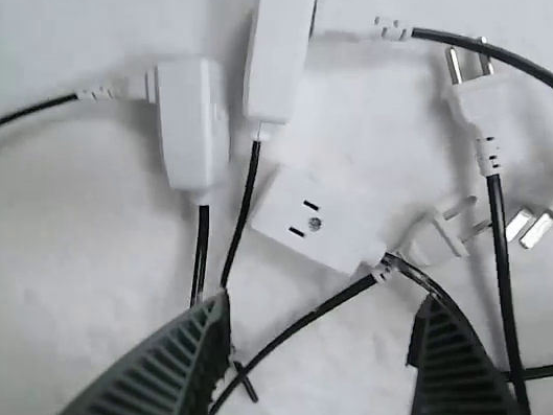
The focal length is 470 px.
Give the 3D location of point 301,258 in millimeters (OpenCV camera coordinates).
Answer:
(11, 23, 211)

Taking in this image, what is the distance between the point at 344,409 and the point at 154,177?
0.141 meters

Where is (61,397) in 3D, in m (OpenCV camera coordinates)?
(-0.105, 0.093, 0.226)

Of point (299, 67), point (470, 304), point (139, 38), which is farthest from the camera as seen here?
point (470, 304)

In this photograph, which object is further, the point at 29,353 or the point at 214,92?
the point at 29,353

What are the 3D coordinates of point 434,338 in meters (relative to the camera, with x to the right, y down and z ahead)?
(0.035, 0.029, 0.107)

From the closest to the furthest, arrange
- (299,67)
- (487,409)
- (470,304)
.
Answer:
(487,409)
(299,67)
(470,304)

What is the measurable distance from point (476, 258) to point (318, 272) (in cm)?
6.8

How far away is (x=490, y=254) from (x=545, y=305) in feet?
0.116

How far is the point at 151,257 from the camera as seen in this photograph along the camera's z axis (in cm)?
21.1

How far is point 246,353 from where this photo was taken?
0.220 m

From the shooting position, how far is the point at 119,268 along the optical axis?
0.697ft

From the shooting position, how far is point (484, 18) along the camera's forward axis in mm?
191

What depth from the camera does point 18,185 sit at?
20.5 centimetres

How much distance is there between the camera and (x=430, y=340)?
0.350 feet

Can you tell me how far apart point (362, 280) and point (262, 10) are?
0.116 m

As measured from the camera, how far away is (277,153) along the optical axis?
0.201 metres

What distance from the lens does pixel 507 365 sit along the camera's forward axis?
21.9 centimetres

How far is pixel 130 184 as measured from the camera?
0.671 ft

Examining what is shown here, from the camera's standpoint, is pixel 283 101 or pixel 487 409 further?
pixel 283 101

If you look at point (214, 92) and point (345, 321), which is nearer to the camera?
point (214, 92)

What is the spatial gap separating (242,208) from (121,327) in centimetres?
8.3

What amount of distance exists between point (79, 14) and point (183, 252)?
107 millimetres
